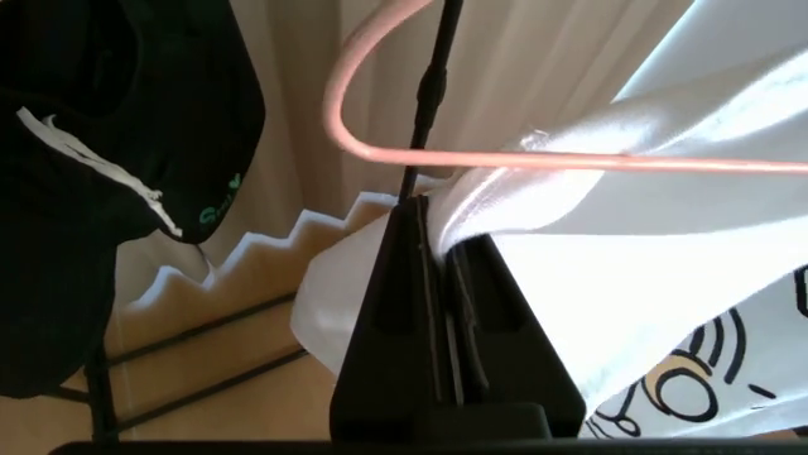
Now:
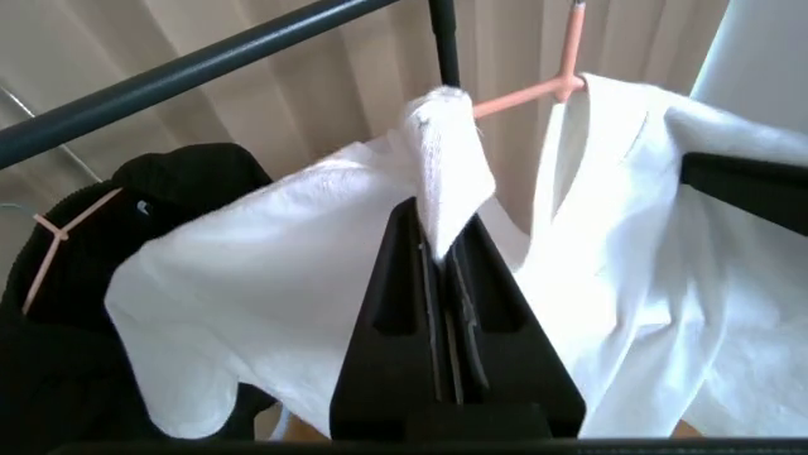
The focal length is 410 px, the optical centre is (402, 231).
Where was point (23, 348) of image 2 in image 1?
out of view
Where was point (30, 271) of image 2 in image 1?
out of view
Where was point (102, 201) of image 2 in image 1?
out of view
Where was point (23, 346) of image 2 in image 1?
out of view
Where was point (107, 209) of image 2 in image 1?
out of view
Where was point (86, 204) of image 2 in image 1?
out of view
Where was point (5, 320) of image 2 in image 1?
out of view
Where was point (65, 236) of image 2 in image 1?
out of view
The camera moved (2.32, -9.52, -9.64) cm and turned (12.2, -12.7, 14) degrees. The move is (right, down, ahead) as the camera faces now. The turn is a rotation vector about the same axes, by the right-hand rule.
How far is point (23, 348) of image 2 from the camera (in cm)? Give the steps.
Match in image 1: out of view, so can't triangulate
Estimated depth: about 29.5 cm
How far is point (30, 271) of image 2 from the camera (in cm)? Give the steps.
Match in image 1: out of view, so can't triangulate
Estimated depth: about 30.7 cm
